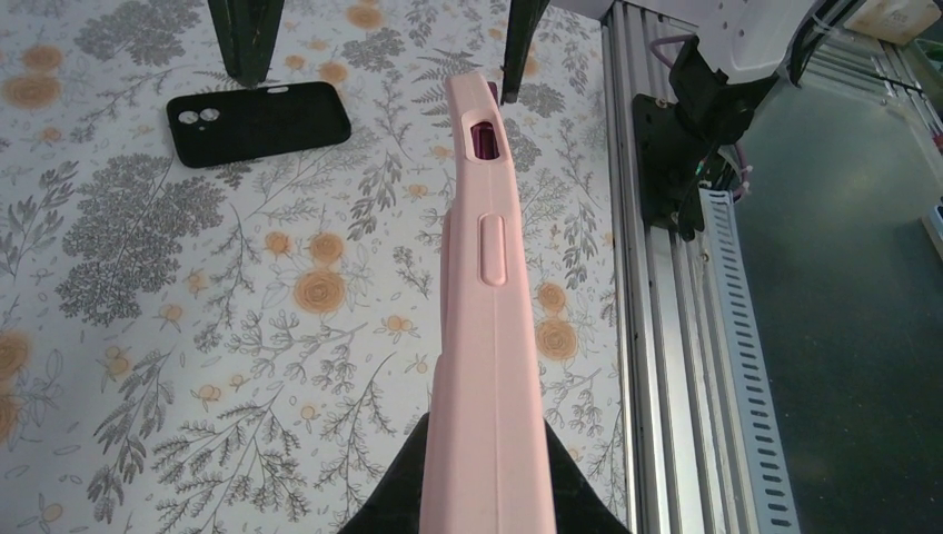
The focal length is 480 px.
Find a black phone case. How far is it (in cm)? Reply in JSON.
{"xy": [279, 119], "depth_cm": 45.6}
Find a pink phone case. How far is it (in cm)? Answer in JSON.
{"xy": [486, 478], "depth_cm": 5.3}
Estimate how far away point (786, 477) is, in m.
0.409
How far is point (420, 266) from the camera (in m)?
0.422
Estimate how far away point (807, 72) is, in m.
0.767
